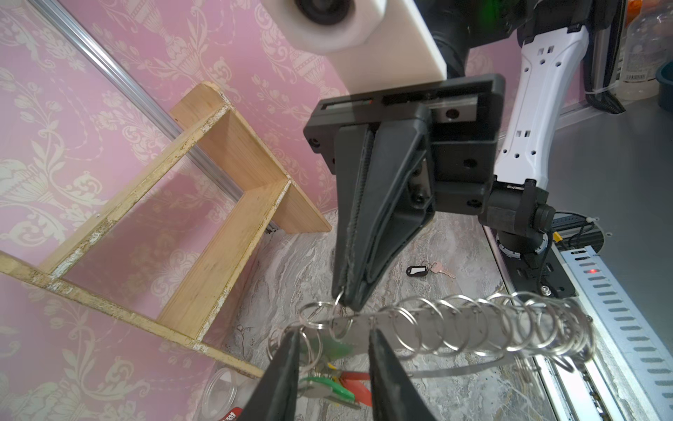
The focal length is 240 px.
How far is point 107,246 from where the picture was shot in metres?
0.54

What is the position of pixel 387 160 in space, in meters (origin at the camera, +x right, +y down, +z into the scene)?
(0.024, -0.019, 0.106)

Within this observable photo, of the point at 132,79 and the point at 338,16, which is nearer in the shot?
the point at 338,16

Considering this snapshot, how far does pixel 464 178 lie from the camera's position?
5.13 inches

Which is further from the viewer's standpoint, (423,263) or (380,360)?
(423,263)

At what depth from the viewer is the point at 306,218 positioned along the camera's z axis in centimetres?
73.7

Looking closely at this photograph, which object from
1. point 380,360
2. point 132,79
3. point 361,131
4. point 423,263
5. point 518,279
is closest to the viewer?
point 380,360

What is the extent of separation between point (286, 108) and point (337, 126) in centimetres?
58.2

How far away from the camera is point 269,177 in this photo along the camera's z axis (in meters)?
0.64

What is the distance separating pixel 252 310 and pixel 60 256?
0.47 meters

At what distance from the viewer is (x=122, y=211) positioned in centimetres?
34.7

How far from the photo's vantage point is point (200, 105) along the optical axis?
0.52 m

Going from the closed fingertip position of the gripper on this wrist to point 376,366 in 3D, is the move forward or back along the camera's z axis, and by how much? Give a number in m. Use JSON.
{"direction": "back", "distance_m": 0.019}

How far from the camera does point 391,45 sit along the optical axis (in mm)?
102

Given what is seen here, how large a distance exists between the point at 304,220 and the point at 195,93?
41.2 cm

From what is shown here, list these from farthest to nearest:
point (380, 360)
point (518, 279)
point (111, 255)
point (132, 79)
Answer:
1. point (132, 79)
2. point (111, 255)
3. point (518, 279)
4. point (380, 360)

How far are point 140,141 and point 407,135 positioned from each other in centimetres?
80.7

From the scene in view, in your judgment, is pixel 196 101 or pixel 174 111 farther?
pixel 174 111

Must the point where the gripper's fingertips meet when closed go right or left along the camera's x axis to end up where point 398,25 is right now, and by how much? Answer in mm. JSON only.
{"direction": "right", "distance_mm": 26}

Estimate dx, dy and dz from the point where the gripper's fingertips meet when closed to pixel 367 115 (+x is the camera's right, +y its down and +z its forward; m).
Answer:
(0.018, -0.094, 0.027)

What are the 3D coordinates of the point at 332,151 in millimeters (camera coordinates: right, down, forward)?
(-1, -32, 146)

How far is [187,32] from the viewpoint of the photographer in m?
0.56

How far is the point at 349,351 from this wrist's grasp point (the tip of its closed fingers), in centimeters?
1.7

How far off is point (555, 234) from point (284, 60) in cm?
64.9

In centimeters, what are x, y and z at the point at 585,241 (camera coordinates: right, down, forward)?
(40.5, 5.3, 37.9)

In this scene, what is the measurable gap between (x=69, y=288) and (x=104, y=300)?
3.9cm

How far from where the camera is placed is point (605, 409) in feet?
0.91
